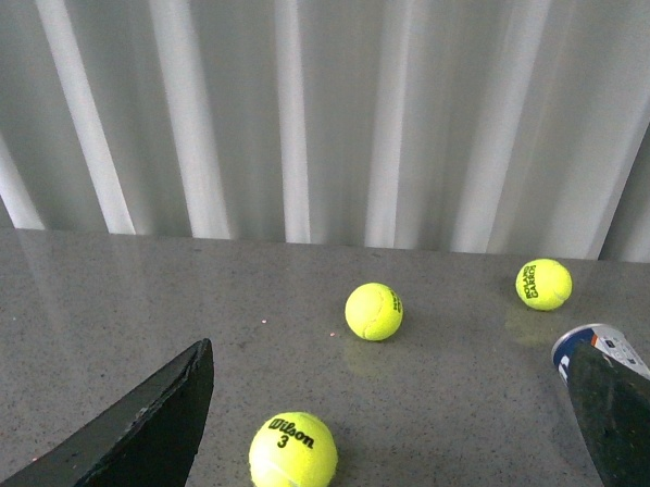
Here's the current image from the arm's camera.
The gripper must shift which way to line up with the can, left or right? Reply in plain English.
For alignment with the can, the direction of travel is right.

If the hand keeps moving straight where it points, how far until the fingertips are level with the can? Reply in plain English.
For the fingertips to be even with the can, the arm must advance 233 mm.

